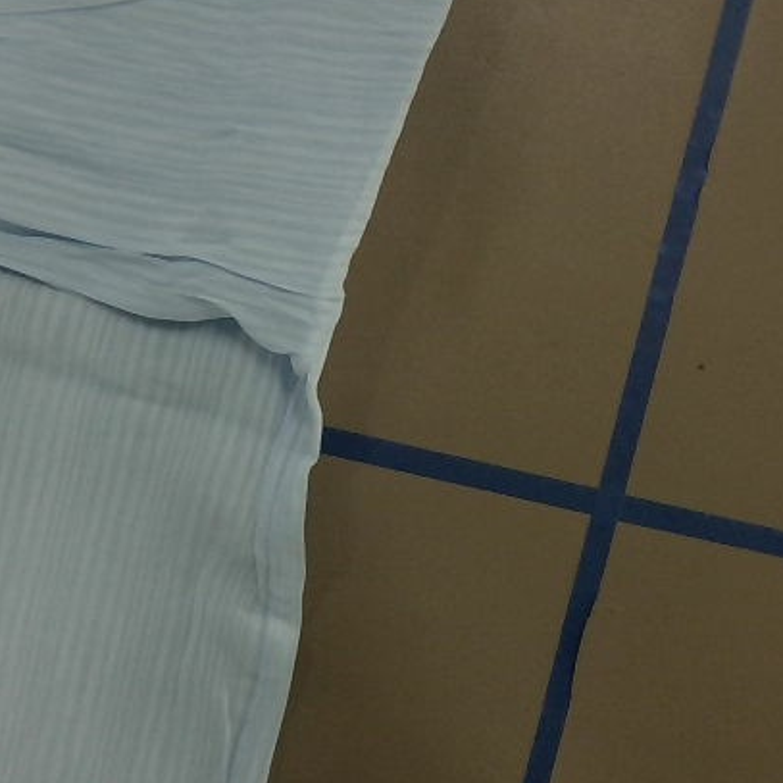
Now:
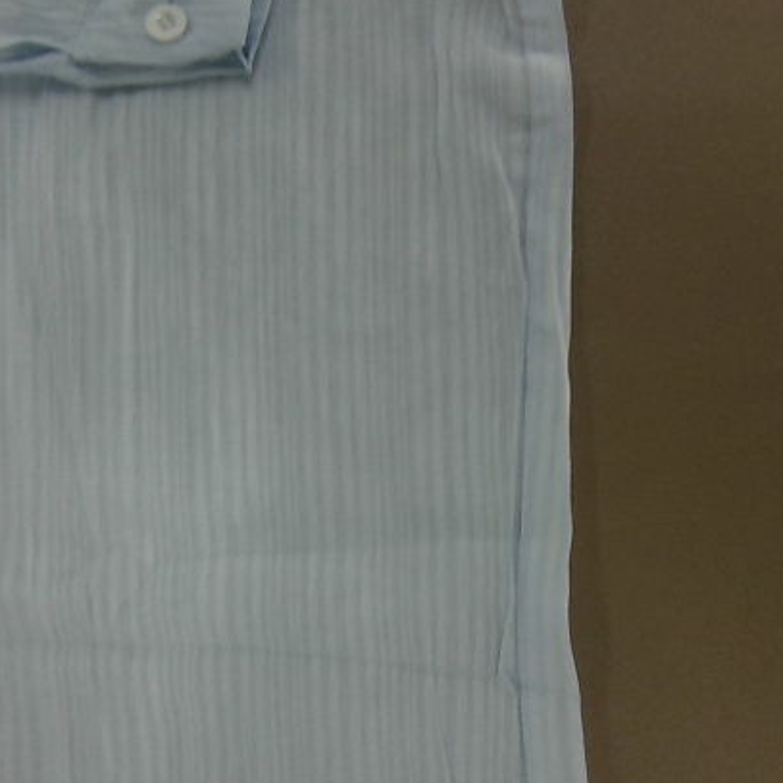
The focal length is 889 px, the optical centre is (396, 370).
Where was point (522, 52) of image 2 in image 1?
[264, 616]
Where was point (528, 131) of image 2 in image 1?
[254, 679]
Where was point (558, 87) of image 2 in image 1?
[286, 653]
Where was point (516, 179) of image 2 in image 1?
[236, 715]
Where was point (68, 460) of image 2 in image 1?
out of view
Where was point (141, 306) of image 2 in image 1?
out of view
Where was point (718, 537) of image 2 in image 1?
out of view
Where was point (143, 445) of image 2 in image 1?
out of view
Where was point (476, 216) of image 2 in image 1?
[197, 736]
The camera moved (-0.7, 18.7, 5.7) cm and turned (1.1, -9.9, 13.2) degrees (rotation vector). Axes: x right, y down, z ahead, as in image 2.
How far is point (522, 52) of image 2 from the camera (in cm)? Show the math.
Same point in image 1: (264, 616)
Lens distortion: small
With the camera's turn undone = (264, 616) rotated by (-1.1, 9.9, -13.2) degrees = (478, 639)
Parallax in y = 639 - 52 = 587 px
Pixels from centre = 639 - 370 = 269 px
Depth = (focal length · move down - pixels from centre · move ahead) / parallax = (889 · 18.7 - 269 · 5.7) / 587 = (16624.3 - 1533.3) / 587 = 15091 / 587 = 25.7 cm
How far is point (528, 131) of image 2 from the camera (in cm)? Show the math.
Same point in image 1: (254, 679)
Lens distortion: small
With the camera's turn undone = (254, 679) rotated by (-1.1, 9.9, -13.2) degrees = (483, 703)
Parallax in y = 703 - 131 = 572 px
Pixels from centre = 703 - 370 = 333 px
Depth = (focal length · move down - pixels from centre · move ahead) / parallax = (889 · 18.7 - 333 · 5.7) / 572 = (16624.3 - 1898.1) / 572 = 14726.2 / 572 = 25.7 cm
